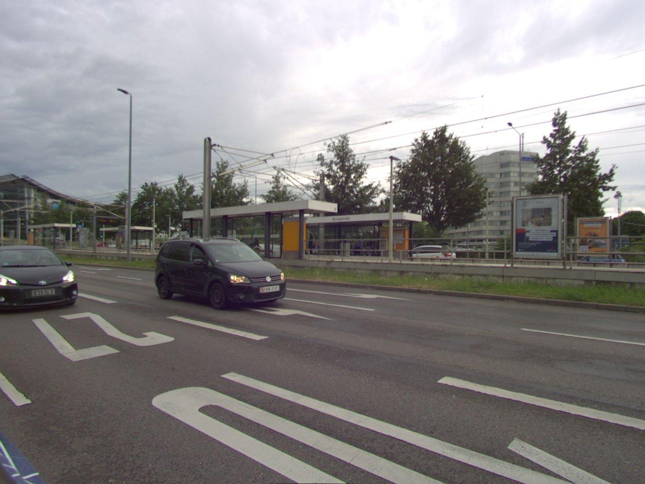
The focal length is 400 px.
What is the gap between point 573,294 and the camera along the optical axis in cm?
955

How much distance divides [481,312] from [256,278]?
5223mm

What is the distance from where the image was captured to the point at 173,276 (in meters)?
10.3

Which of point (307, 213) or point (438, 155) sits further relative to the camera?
point (438, 155)

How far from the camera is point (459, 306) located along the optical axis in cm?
929

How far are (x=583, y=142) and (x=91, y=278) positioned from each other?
35481 millimetres

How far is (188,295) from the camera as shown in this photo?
10.0 meters

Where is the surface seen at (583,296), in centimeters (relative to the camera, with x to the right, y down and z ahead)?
(604, 123, 941)

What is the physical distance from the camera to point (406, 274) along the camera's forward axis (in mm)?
14857

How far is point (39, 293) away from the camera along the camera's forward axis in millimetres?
9508

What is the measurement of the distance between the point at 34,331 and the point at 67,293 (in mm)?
3432

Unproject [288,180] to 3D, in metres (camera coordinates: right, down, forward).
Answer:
(-2.69, -4.69, 31.39)

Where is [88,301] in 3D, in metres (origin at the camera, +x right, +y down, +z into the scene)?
(-6.32, 1.55, 10.80)

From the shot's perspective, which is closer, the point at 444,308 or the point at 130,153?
the point at 444,308

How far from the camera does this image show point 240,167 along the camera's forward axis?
77.4 feet

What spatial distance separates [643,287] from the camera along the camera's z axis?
998cm

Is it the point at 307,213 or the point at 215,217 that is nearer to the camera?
the point at 307,213

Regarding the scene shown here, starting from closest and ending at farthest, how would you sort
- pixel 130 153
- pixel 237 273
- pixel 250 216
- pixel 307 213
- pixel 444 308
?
pixel 444 308
pixel 237 273
pixel 307 213
pixel 250 216
pixel 130 153

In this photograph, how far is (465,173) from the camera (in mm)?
36412

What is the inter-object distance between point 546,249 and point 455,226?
30175 millimetres

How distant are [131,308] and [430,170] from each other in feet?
105

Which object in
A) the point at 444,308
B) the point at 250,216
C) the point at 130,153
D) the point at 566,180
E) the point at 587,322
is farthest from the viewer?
the point at 566,180

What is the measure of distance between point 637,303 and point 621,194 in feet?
135
